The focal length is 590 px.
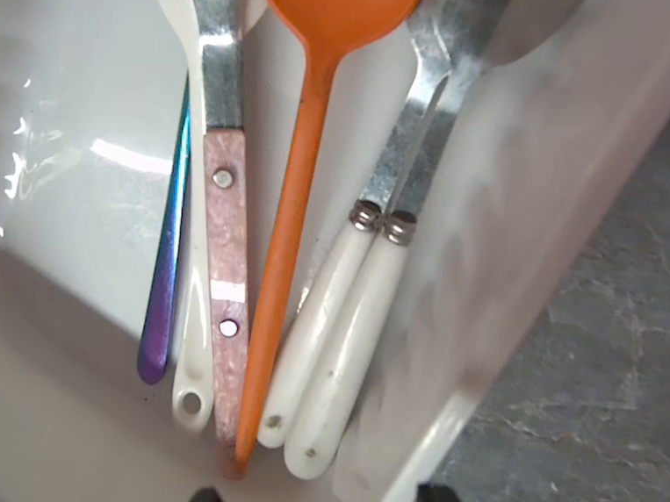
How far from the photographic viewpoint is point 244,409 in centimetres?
19.4

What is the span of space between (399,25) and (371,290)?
0.067 metres

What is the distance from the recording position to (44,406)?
8.02 inches

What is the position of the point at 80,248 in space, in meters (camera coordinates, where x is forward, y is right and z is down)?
(0.205, -0.089, -0.001)

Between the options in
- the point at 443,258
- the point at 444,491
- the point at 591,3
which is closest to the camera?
the point at 444,491

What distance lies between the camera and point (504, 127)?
155 mm

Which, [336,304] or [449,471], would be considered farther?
[449,471]

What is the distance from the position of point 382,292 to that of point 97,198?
0.101 m

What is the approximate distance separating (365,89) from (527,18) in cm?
4.5

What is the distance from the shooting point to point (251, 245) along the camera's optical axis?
7.12 inches

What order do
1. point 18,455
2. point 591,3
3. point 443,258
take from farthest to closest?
1. point 18,455
2. point 443,258
3. point 591,3

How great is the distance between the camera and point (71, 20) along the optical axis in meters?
0.176

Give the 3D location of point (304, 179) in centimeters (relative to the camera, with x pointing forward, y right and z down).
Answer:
(15.9, -0.8, -1.9)

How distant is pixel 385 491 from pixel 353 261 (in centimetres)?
6.0

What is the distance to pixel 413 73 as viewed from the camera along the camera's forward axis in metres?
0.157

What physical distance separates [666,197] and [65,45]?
180mm

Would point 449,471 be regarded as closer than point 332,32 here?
No

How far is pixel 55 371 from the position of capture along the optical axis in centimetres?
21.2

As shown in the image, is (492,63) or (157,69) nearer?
(492,63)

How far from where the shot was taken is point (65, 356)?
0.215 m

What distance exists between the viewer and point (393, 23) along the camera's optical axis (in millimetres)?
142

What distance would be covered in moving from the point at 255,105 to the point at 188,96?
1.9 cm

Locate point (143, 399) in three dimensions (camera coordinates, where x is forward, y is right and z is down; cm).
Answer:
(21.3, -6.8, 4.8)
